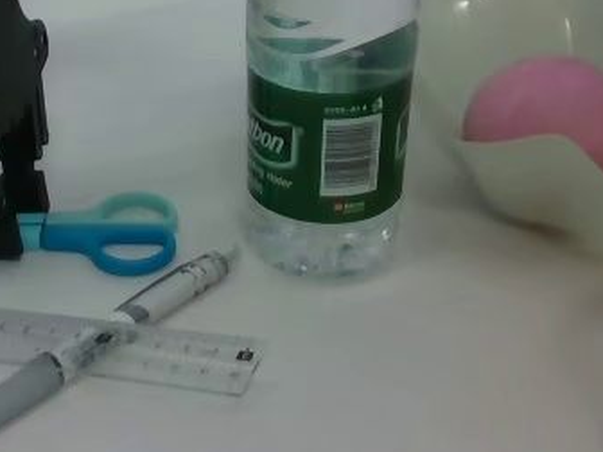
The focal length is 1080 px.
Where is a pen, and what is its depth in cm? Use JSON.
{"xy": [49, 372], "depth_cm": 36.6}
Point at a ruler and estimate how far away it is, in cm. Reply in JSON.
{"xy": [144, 354], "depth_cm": 38.3}
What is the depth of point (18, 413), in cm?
35.9
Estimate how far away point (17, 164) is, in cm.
44.2
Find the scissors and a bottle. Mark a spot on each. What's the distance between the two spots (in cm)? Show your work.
Scissors: at (88, 232), depth: about 44.3 cm
Bottle: at (332, 0), depth: about 36.1 cm
Gap in the image plane: about 11.8 cm
Depth gap = 44.3 - 36.1 = 8.2 cm
Distance = sqrt(gap in the image plane^2 + depth gap^2) = sqrt(11.8^2 + 8.2^2) = 14.4 cm
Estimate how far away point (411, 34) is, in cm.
37.6
